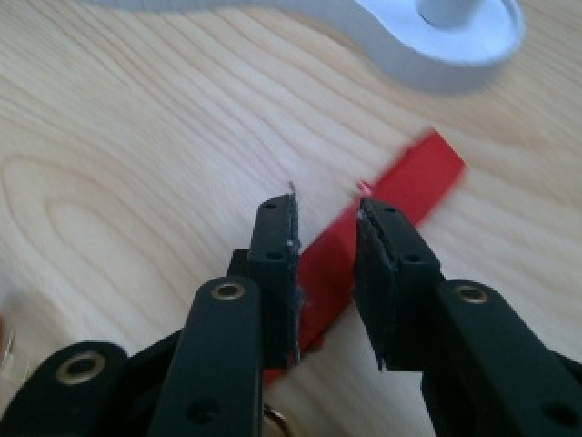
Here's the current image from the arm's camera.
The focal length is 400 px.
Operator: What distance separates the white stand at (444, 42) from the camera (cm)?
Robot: The white stand at (444, 42) sits about 13.9 centimeters away.
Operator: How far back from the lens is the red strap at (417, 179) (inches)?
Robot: 4.4 inches or so.
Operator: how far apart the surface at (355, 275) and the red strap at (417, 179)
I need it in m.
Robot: That's roughly 0.036 meters.
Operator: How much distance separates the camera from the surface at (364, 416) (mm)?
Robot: That's 99 millimeters.
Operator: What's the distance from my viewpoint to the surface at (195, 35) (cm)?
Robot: Estimated at 14.8 centimeters.
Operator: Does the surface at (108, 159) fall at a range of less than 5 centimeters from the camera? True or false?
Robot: False
